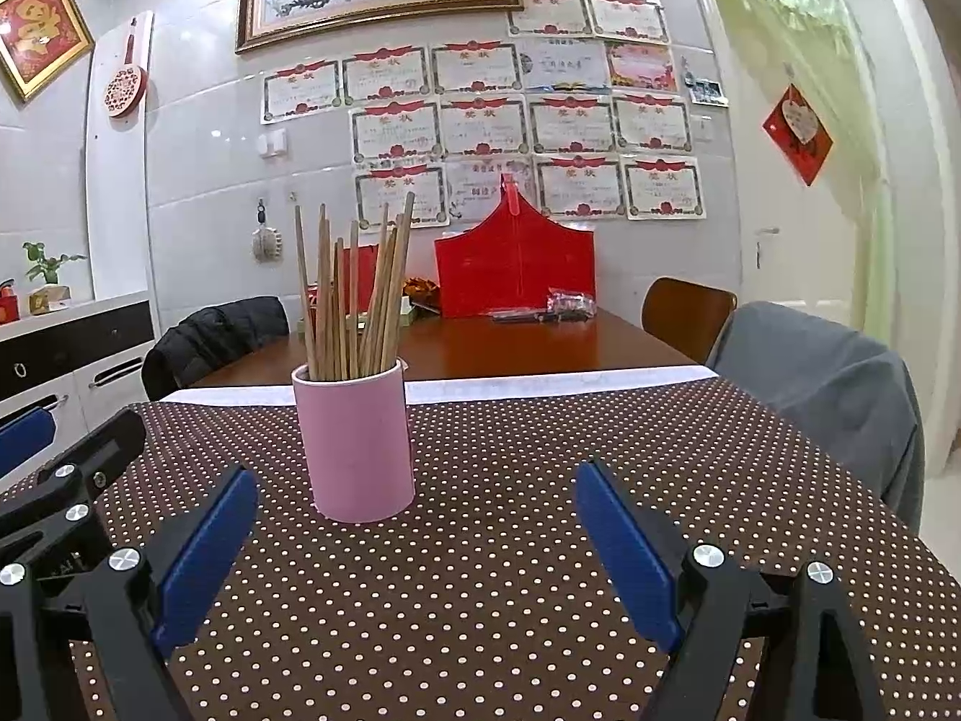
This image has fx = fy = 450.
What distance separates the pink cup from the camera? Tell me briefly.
28.7 cm.
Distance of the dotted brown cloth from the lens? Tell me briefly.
Maybe 17.0 cm.
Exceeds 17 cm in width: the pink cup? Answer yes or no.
no
